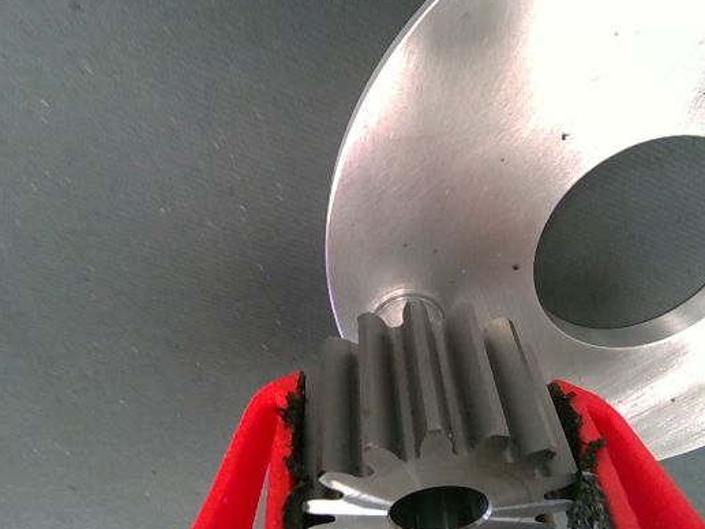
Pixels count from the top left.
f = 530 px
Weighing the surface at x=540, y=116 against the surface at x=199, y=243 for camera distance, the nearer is the surface at x=540, y=116.
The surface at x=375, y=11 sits 9.3 cm from the camera.
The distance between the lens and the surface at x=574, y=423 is 7.9 cm.
